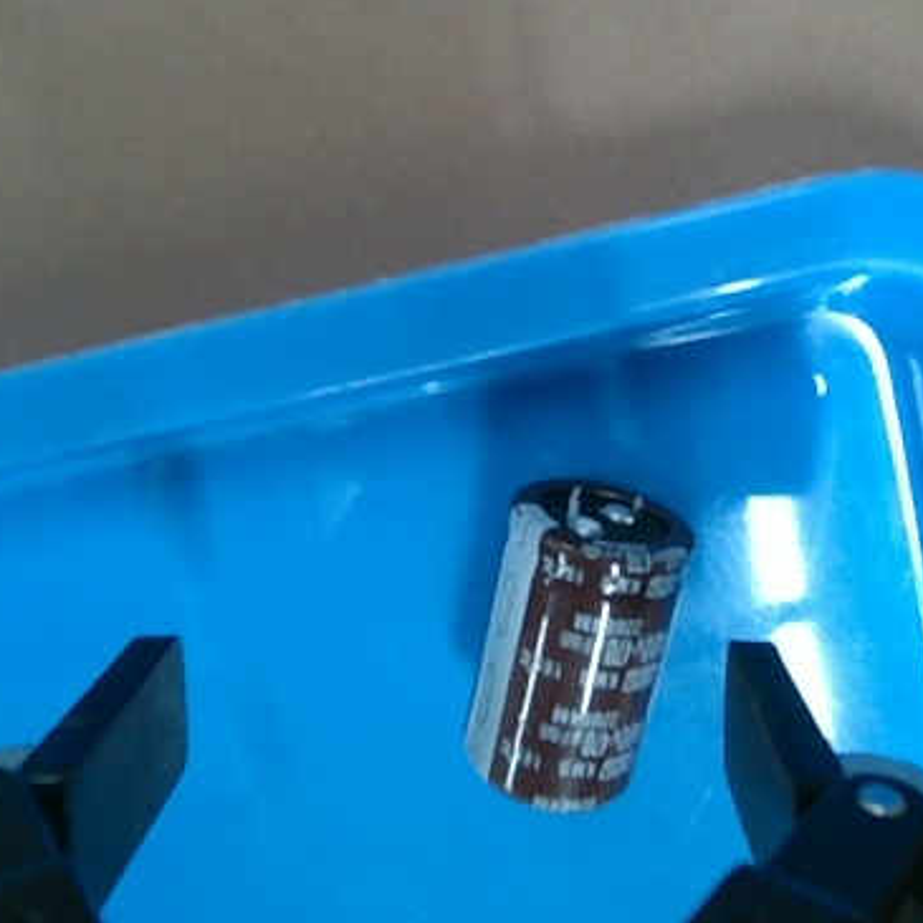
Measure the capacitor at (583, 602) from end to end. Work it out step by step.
Physical span ~ 5.2 cm
Edge pixels: (533, 803), (612, 487)
Span in pixels = sqrt((612 - 533)**2 + (803 - 487)**2) = 326 px
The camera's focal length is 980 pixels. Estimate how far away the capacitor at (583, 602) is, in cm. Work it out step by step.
Depth = focal length * physical span / span in pixels = 980 * 5.2 / 326 = 15.6 cm
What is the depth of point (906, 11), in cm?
15.9
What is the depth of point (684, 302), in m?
0.135
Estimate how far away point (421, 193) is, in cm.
17.0
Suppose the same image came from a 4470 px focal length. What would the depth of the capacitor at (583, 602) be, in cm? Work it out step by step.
Depth = focal length * physical span / span in pixels = 4470 * 5.2 / 326 = 71.3 cm
